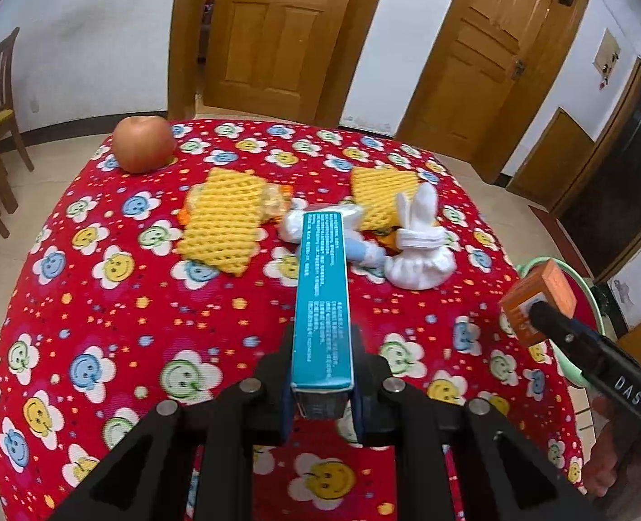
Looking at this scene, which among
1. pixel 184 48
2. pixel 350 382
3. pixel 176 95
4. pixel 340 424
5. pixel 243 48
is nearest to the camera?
pixel 350 382

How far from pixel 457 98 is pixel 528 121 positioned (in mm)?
557

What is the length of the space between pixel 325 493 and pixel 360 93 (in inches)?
62.17

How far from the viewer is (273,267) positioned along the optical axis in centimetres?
21.6

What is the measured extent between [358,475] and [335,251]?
13.5 centimetres

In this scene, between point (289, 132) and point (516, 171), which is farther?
point (516, 171)

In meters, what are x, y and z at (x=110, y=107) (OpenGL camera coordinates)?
(-1.212, 0.879, -1.070)

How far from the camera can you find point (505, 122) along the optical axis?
1550 millimetres

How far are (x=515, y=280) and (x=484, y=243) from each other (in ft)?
0.205

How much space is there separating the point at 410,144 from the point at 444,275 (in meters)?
1.873

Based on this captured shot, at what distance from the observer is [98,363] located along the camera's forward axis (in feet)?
0.430

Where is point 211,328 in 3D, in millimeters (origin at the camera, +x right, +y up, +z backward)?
(-74, -45, -173)

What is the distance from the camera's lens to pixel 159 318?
166mm

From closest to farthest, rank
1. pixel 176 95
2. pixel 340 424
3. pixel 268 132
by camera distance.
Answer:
pixel 340 424 < pixel 268 132 < pixel 176 95

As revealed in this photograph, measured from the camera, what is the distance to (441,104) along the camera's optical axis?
155.3 centimetres

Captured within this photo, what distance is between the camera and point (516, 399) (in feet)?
0.591

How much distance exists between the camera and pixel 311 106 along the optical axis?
1517mm

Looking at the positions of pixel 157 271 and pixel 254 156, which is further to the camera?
pixel 254 156

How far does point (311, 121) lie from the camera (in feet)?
5.238

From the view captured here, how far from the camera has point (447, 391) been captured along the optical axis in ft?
0.584

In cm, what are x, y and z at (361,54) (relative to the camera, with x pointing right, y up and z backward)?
(20.1, 103.4, -110.7)

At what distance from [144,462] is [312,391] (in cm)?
5.4
